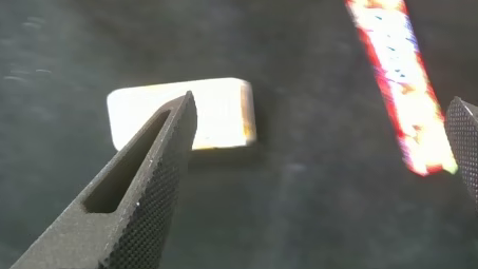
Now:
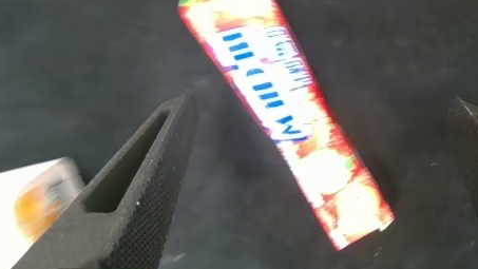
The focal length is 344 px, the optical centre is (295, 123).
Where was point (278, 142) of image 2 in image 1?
[390, 81]
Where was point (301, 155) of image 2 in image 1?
[403, 93]
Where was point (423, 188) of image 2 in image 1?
out of view
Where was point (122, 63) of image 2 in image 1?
[301, 28]
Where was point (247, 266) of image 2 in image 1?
[344, 186]
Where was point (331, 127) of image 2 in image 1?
[427, 81]
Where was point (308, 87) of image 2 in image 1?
[416, 53]
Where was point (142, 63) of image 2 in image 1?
[312, 29]
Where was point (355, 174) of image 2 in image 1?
[437, 116]
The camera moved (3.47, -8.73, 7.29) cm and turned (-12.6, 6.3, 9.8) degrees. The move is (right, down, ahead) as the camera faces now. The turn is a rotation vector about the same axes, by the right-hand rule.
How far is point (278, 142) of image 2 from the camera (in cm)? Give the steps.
Same point in image 1: (390, 81)
Lens distortion: small
Corrected for the turn = (390, 81) rotated by (12.6, -6.3, -9.8) degrees = (339, -10)
Shift in y = -10 - 142 = -152 px
Pixels from centre = -10 - 123 = -133 px
Depth = (focal length * move down - pixels from centre * move ahead) / shift = (344 * (-8.73) - (-133) * 7.29) / (-152) = (-3003.12 - (-969.57)) / (-152) = -2033.55 / (-152) = 13.4 cm
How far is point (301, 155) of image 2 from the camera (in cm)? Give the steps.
Same point in image 1: (403, 93)
Lens distortion: small
Corrected for the turn = (403, 93) rotated by (12.6, -6.3, -9.8) degrees = (354, 1)
Shift in y = 1 - 155 = -154 px
Pixels from centre = 1 - 123 = -122 px
Depth = (focal length * move down - pixels from centre * move ahead) / shift = (344 * (-8.73) - (-122) * 7.29) / (-154) = (-3003.12 - (-889.38)) / (-154) = -2113.74 / (-154) = 13.7 cm
